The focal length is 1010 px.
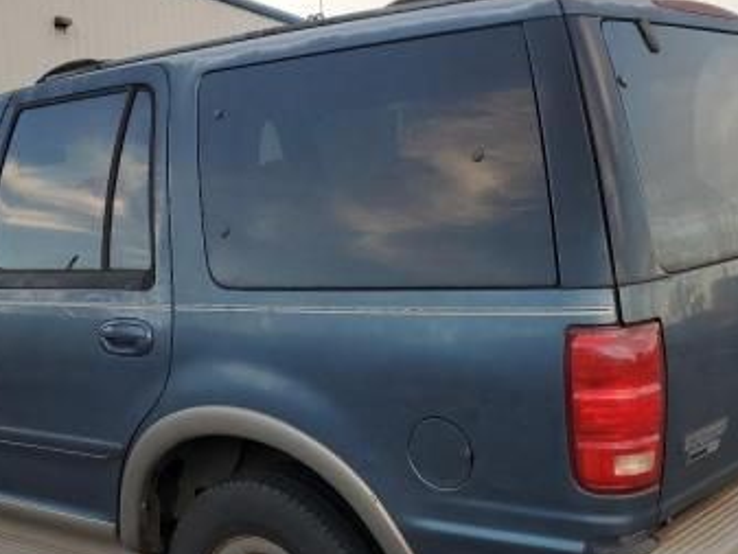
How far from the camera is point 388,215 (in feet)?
8.43

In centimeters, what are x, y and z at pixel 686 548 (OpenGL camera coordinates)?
(74, -63, -234)

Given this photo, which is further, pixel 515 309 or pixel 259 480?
pixel 259 480

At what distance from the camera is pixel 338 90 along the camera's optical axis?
2.71 m

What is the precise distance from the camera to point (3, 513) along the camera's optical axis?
3.55 m

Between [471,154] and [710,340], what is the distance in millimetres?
734

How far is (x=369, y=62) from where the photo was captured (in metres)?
2.67

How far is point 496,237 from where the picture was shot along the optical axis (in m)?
2.39

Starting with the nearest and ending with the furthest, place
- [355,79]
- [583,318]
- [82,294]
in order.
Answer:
[583,318] → [355,79] → [82,294]

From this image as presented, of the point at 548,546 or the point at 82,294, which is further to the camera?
the point at 82,294

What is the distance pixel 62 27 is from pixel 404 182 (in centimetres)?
1400

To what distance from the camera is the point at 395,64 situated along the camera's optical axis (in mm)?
2622

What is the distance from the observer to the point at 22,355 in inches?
130

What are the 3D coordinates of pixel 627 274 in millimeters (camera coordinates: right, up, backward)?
(569, 2, -2281)

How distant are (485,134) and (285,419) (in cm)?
89

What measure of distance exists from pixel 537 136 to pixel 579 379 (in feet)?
1.85

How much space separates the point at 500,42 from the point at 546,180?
0.37m

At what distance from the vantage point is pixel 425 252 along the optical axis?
249 centimetres

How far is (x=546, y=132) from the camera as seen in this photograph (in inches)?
93.0

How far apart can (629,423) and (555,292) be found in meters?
0.33

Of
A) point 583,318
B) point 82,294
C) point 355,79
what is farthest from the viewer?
point 82,294

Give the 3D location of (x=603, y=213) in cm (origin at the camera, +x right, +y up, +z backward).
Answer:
(52, 14, -229)
